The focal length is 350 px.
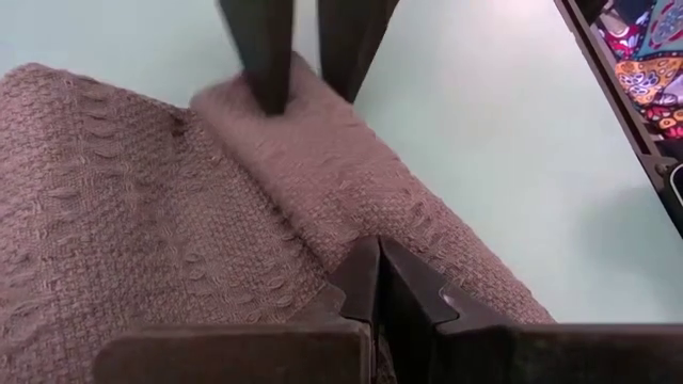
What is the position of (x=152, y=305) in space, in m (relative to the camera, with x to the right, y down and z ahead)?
(-0.058, 0.033, 0.104)

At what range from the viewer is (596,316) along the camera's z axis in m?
0.11

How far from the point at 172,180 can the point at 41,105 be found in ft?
0.15

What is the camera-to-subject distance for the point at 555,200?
0.13 metres

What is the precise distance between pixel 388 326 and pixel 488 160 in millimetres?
78

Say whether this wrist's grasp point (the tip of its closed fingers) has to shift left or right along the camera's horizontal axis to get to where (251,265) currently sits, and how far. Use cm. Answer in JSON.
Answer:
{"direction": "left", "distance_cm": 4.1}

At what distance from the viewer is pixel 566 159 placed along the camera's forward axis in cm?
13.8

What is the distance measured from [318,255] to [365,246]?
18mm

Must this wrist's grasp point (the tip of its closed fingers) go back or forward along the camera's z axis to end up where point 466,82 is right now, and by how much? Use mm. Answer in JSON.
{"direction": "forward", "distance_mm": 38}

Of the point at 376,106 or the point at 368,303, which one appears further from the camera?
the point at 376,106

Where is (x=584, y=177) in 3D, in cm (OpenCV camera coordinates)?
(9.5, -0.7, 13.6)

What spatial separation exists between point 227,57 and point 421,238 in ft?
0.32

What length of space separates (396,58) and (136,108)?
4.08 inches

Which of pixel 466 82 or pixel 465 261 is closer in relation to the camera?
pixel 465 261

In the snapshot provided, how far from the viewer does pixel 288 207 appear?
0.11 metres

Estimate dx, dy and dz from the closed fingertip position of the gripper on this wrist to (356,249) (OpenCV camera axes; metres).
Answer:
(-0.007, -0.004, -0.013)

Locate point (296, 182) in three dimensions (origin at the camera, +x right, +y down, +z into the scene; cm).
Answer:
(-1.6, -0.4, 11.5)

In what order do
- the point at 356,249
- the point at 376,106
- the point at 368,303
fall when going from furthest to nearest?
the point at 376,106, the point at 356,249, the point at 368,303

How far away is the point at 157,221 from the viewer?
115 millimetres

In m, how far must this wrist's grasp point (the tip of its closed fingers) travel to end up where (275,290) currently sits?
0.03

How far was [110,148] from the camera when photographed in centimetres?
11.4

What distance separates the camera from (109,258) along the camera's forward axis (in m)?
0.10

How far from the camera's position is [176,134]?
0.429ft

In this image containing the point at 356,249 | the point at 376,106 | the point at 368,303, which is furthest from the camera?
the point at 376,106

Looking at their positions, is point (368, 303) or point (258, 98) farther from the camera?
point (258, 98)

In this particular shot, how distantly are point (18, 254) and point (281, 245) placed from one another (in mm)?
71

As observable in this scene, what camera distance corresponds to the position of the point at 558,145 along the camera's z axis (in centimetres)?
14.1
